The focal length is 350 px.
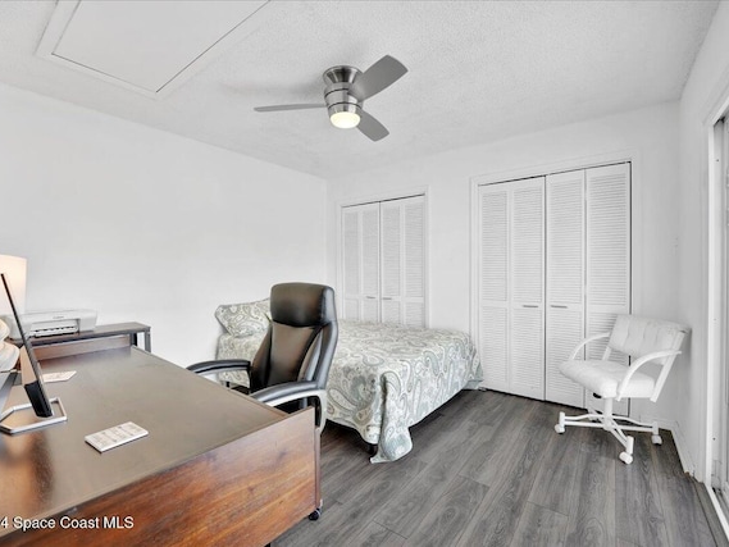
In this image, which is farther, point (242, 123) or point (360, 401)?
point (242, 123)

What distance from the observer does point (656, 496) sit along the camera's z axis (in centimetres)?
183

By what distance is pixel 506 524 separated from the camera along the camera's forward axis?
1.67 meters

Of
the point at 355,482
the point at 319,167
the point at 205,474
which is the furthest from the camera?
the point at 319,167

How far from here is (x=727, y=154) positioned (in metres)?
1.81

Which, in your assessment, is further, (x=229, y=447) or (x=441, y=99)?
(x=441, y=99)

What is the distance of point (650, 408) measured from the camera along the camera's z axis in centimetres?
263

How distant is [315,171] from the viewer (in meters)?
4.42

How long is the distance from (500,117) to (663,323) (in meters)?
1.95

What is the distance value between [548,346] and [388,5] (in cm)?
291

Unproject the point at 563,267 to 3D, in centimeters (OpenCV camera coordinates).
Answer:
(177, -6, 304)

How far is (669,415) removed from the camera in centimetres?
255

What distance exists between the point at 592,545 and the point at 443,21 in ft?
8.44

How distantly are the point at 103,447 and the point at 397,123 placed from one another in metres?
2.89

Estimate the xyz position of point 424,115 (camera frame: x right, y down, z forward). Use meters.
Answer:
(0.50, -1.30, 2.83)

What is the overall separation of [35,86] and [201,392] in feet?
8.68

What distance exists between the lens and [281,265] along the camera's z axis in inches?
167

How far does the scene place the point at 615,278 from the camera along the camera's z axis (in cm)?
280

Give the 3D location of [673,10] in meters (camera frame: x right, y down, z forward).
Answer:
(1.51, -1.28, 1.66)

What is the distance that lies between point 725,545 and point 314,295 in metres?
2.21

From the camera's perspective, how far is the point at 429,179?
151 inches

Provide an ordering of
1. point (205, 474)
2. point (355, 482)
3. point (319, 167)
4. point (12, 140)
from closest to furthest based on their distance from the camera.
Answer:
point (205, 474) < point (355, 482) < point (12, 140) < point (319, 167)

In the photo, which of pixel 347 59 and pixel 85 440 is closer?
pixel 85 440
